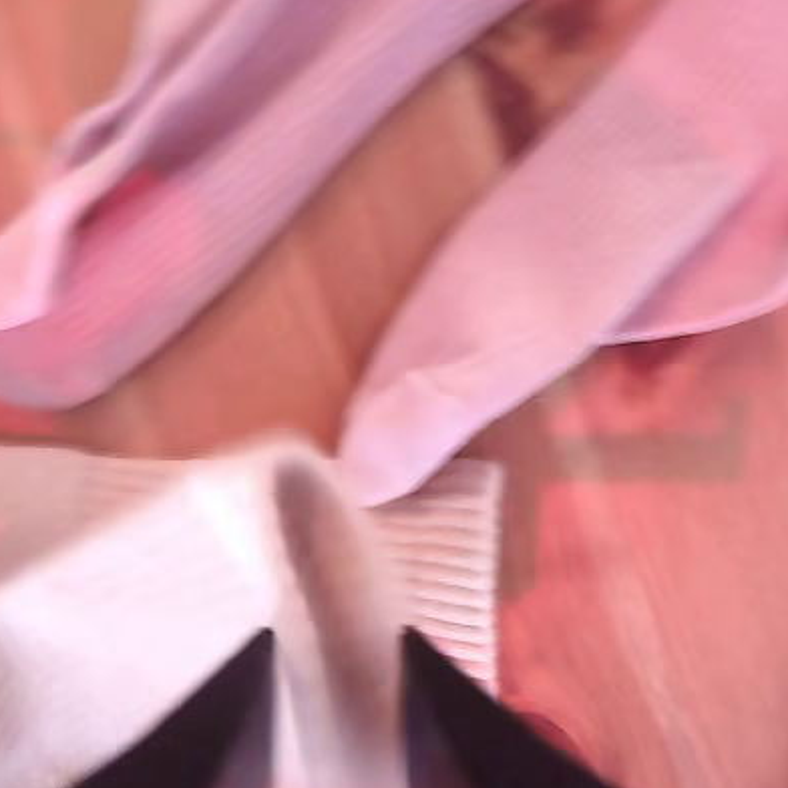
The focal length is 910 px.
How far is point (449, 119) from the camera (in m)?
0.198
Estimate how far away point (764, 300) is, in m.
0.188
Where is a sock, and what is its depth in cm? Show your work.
Pixel: (766, 127)
Edges: (550, 136), (734, 320)
Size in the image = √((734 − 550)² + (320 − 136)²) = 260 px
Actual size ≈ 5.5 cm
Depth = focal length × actual size / size in the image = 910 × 5.5 / 260 = 19.2 cm
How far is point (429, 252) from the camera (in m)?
0.202
